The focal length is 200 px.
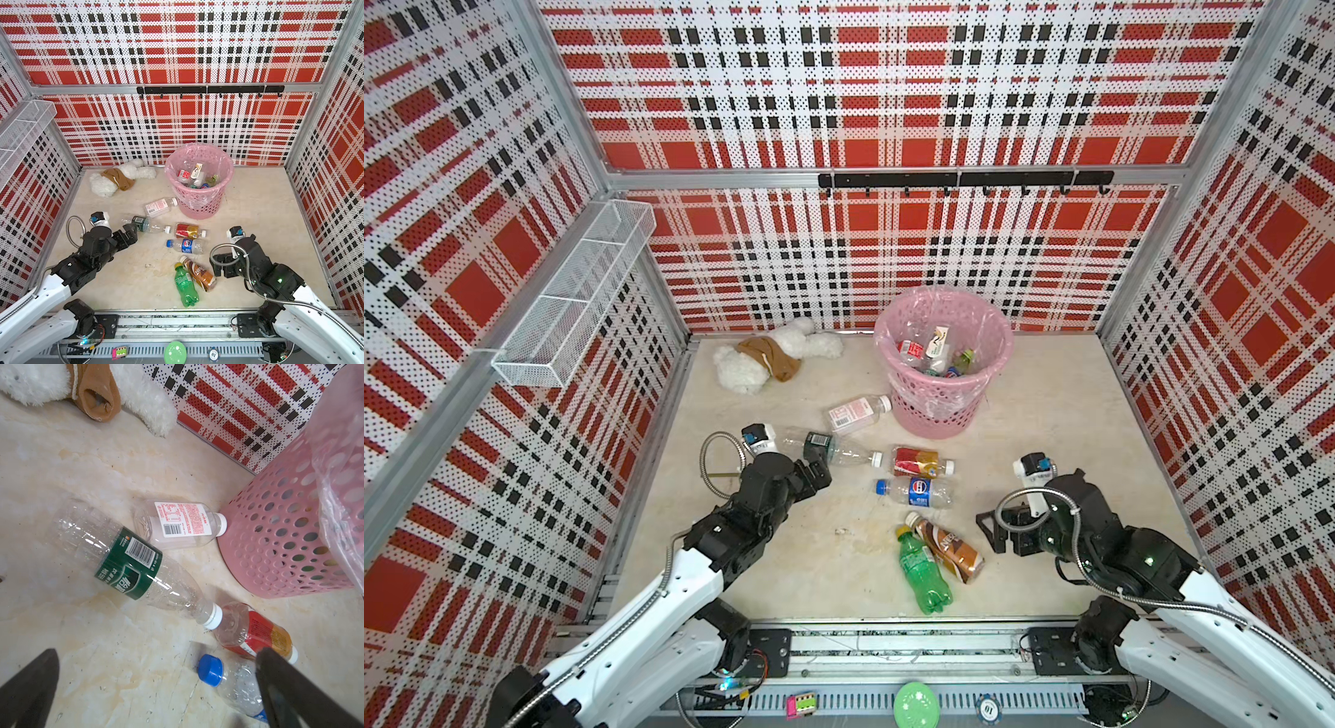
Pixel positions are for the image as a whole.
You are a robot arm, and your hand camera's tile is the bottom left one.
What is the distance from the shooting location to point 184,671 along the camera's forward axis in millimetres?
261

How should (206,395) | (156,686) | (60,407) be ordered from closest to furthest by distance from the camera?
(156,686) < (60,407) < (206,395)

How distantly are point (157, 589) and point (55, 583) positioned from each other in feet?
0.366

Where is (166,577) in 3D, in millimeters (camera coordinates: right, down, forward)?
(-18, 33, 227)

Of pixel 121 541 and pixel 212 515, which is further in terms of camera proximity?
pixel 212 515

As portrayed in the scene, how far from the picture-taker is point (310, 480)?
257mm

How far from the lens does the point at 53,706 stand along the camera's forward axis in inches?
6.82

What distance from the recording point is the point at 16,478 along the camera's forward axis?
222 millimetres

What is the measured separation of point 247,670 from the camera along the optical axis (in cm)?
26.6

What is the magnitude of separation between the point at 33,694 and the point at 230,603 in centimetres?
26.8

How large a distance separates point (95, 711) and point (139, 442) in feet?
1.240

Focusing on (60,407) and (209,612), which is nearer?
(209,612)

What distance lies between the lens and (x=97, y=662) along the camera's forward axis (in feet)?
0.676

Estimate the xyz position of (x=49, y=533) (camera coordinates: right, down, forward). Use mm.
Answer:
(-157, -14, 224)

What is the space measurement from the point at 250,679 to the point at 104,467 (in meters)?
0.335

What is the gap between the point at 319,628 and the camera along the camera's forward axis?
1.570 feet

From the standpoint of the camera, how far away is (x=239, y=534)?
13.53 inches

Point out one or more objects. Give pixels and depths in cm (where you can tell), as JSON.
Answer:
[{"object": "pink-label bottle", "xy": [181, 525], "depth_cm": 29.0}, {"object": "clear bottle", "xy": [133, 565]}, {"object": "red bottle", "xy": [256, 629], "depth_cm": 28.3}]
